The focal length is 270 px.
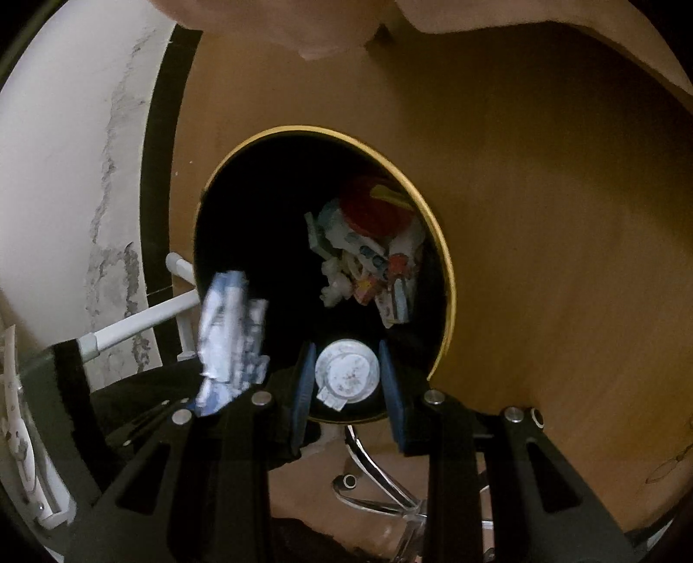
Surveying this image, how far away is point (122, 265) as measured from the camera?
641 millimetres

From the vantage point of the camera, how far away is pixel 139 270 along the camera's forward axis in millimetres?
711

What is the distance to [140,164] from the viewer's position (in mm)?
557

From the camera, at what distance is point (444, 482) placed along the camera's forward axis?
46 millimetres

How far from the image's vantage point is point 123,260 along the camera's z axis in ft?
2.09

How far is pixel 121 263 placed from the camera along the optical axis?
0.63 meters

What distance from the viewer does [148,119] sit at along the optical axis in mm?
498

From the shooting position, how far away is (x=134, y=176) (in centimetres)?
55.8
